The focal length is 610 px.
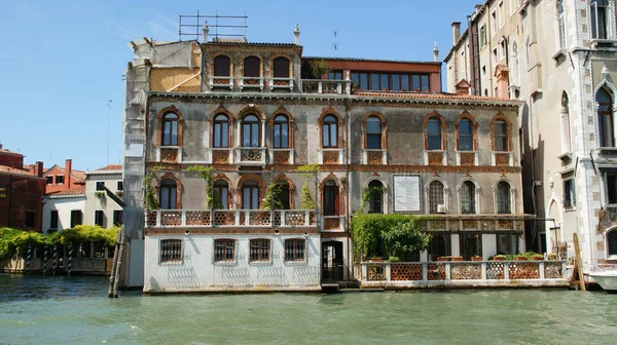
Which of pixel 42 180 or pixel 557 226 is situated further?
pixel 42 180

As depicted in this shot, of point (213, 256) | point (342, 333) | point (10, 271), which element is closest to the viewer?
point (342, 333)

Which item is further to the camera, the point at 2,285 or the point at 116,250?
the point at 2,285

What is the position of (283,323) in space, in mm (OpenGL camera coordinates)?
(-778, -4682, -18891)

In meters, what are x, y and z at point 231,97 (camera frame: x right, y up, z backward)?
(-3.62, 3.57, -28.92)

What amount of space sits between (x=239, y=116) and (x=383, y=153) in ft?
23.4

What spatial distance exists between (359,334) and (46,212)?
44.3 meters

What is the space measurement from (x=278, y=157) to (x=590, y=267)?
14.7 meters

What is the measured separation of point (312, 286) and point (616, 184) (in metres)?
14.4

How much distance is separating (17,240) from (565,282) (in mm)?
39013

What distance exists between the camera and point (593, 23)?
91.6 ft

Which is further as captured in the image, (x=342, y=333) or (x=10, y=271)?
(x=10, y=271)

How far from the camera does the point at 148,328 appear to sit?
1844 centimetres

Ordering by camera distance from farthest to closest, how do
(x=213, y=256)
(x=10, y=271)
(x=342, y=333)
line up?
(x=10, y=271) > (x=213, y=256) > (x=342, y=333)

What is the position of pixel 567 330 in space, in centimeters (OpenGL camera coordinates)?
(744, -454, -1761)

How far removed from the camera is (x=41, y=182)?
54.7 meters

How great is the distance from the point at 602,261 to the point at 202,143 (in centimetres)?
1865

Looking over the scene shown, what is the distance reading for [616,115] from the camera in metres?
27.4

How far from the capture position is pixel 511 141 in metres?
30.3

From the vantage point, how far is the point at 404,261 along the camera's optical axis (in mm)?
28047

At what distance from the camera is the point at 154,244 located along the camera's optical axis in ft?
86.0

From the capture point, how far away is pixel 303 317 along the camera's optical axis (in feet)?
65.3

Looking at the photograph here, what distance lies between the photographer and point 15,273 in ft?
155
